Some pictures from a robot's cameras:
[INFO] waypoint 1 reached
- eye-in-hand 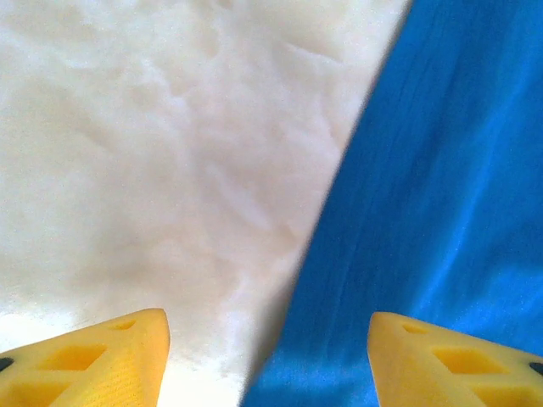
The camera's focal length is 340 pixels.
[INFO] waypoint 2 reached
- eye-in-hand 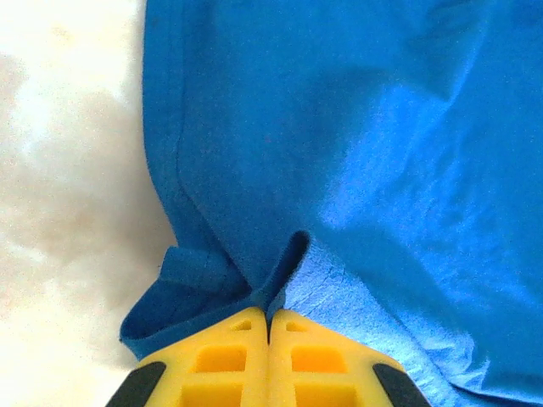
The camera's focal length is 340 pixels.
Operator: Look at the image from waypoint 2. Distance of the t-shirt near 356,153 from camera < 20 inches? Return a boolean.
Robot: True
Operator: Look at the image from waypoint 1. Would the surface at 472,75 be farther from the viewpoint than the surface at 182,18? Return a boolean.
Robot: True
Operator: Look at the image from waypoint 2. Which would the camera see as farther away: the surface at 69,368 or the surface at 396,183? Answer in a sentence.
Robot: Depth comparison of the surface at 69,368 and the surface at 396,183: the farther is the surface at 396,183.
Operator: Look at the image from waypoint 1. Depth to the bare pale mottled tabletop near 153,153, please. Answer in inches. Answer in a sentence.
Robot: The depth of the bare pale mottled tabletop near 153,153 is 4.2 inches.
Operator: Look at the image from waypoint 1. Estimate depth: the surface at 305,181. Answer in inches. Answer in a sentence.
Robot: The surface at 305,181 appears at a camera distance of 4.9 inches.
